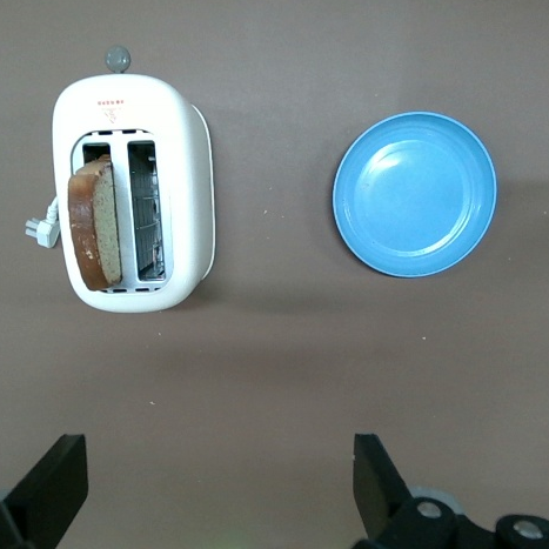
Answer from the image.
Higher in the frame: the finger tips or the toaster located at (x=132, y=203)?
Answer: In the frame, the toaster located at (x=132, y=203) appears higher than the finger tips.
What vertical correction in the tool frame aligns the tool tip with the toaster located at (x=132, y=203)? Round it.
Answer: Should be 10 cm up.
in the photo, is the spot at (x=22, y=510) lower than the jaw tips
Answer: Yes.
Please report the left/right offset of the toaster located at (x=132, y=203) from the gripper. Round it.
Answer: That's 10 cm left.
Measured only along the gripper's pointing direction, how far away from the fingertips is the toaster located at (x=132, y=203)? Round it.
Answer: Looks like 27 cm.
